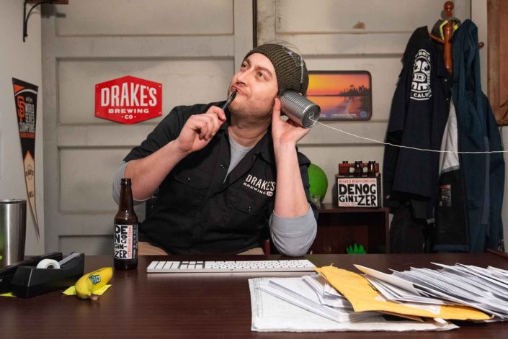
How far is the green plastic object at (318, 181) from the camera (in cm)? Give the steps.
Edge pixels: (316, 164), (318, 203)
Physical size ~ 21.3 cm
Apparent size = sqrt((318 - 316)**2 + (203 - 164)**2) = 39 px
Focal length ~ 490 px
Distance from the camera = focal length * physical size / apparent size = 490 * 21.3 / 39 = 267.6 cm
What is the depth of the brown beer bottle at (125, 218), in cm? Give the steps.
Edge pixels: (127, 178), (125, 270)
Physical size ~ 22.4 cm
Apparent size = sqrt((127 - 125)**2 + (270 - 178)**2) = 92 px
Distance from the camera = focal length * physical size / apparent size = 490 * 22.4 / 92 = 119.3 cm
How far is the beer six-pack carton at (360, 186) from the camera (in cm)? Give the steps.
Edge pixels: (357, 160), (357, 207)
Physical size ~ 25.0 cm
Apparent size = 207 - 160 = 47 px
Distance from the camera = focal length * physical size / apparent size = 490 * 25.0 / 47 = 260.6 cm
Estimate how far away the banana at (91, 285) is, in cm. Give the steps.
Edge pixels: (106, 267), (82, 299)
Physical size ~ 7.8 cm
Apparent size = sqrt((106 - 82)**2 + (299 - 267)**2) = 40 px
Distance from the camera = focal length * physical size / apparent size = 490 * 7.8 / 40 = 95.5 cm
